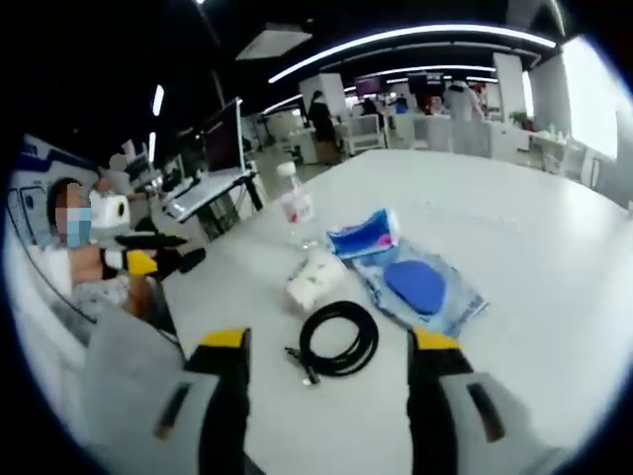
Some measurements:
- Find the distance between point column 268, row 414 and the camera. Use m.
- Roughly 0.17 m.
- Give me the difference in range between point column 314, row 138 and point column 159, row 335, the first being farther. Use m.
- Roughly 3.53 m.
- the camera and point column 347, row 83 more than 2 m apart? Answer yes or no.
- yes
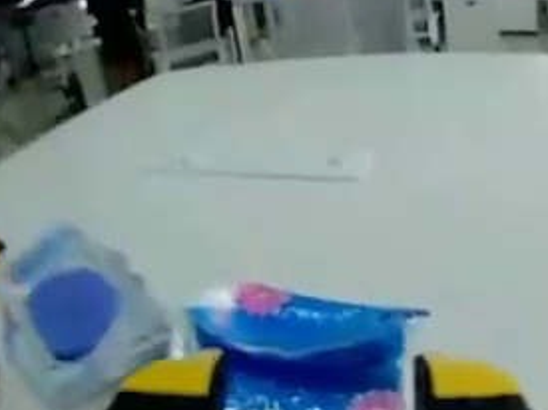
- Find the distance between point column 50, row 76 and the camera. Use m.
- Roughly 4.40 m.
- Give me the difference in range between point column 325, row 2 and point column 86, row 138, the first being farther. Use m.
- Roughly 0.47 m.
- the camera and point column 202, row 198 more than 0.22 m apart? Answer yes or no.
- yes
